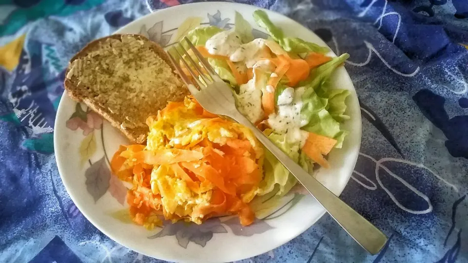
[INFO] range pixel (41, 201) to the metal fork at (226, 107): 15.9 centimeters
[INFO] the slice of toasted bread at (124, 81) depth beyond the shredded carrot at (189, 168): 5.6 centimeters
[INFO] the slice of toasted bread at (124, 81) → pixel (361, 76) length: 18.9 centimeters
